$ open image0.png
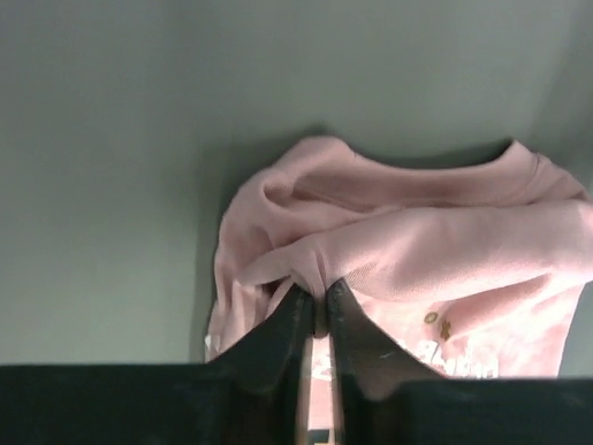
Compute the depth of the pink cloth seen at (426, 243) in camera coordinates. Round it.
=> 17 centimeters
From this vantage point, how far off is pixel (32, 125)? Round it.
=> 12 centimeters
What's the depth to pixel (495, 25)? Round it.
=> 19 centimeters
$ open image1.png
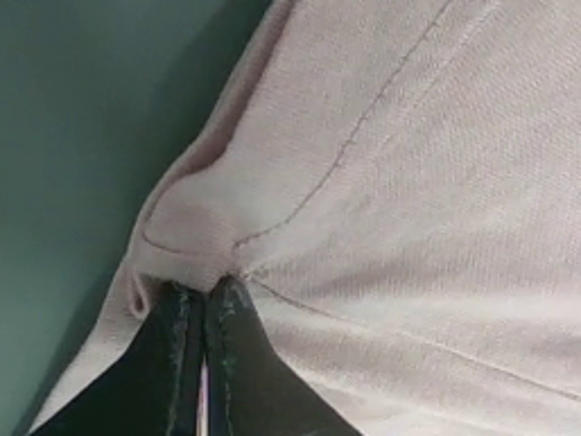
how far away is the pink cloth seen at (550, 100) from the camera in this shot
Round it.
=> 15 centimeters
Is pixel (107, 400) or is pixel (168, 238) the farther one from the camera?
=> pixel (168, 238)
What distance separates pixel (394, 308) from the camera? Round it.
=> 16 centimeters
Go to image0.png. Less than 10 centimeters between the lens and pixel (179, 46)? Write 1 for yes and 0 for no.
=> 0
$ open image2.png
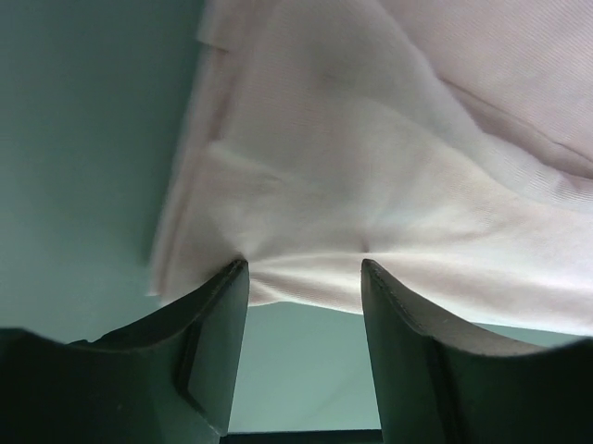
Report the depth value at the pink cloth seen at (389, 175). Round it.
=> 13 centimeters
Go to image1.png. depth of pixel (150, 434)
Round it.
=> 8 centimeters
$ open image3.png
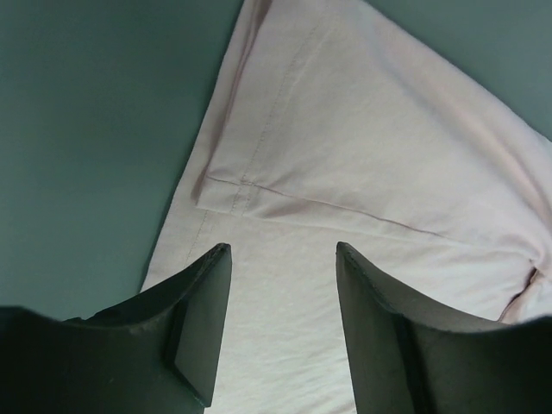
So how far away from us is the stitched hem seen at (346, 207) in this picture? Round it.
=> 21 centimeters
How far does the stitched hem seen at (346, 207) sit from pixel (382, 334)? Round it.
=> 14 centimeters
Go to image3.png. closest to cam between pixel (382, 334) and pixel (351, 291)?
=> pixel (382, 334)
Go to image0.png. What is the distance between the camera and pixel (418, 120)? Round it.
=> 20 centimeters
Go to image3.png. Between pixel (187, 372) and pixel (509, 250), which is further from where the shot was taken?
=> pixel (509, 250)
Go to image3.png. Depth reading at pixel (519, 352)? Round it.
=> 4 centimeters
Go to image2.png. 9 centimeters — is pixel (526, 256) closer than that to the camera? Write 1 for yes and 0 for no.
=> 0
